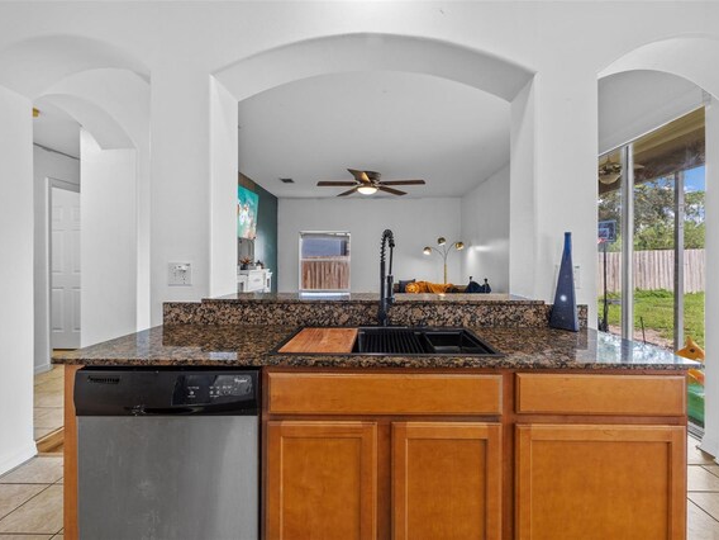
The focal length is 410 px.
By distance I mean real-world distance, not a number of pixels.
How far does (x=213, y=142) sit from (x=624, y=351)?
6.33 ft

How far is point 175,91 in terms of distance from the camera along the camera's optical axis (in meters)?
1.98

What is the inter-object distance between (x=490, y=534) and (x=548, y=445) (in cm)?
33

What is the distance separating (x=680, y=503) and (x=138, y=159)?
12.3 ft

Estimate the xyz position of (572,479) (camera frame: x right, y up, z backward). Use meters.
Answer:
(0.67, -0.65, -1.27)

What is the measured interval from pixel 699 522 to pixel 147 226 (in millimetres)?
3804

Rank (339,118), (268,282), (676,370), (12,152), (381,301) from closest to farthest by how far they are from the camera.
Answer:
(676,370)
(381,301)
(12,152)
(339,118)
(268,282)

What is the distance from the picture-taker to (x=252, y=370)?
1315 mm

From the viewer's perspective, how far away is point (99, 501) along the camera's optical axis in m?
1.32

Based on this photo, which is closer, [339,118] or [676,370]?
[676,370]

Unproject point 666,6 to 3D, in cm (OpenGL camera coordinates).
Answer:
(138, 118, -182)

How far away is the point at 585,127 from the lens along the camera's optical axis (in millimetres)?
1884

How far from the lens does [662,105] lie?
2.84 meters

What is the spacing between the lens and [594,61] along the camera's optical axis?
6.14 ft

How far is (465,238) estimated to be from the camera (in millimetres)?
8054

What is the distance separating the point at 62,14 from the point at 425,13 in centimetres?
167

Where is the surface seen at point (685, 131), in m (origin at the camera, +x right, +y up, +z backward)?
(2.37, 1.01, -2.94)

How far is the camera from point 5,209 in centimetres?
229

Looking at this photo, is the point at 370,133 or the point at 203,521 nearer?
the point at 203,521

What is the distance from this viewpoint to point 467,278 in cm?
796

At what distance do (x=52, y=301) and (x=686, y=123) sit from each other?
6847 millimetres

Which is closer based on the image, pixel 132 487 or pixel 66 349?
pixel 132 487

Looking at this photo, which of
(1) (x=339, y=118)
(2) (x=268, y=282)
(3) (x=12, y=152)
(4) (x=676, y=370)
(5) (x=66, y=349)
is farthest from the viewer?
(2) (x=268, y=282)
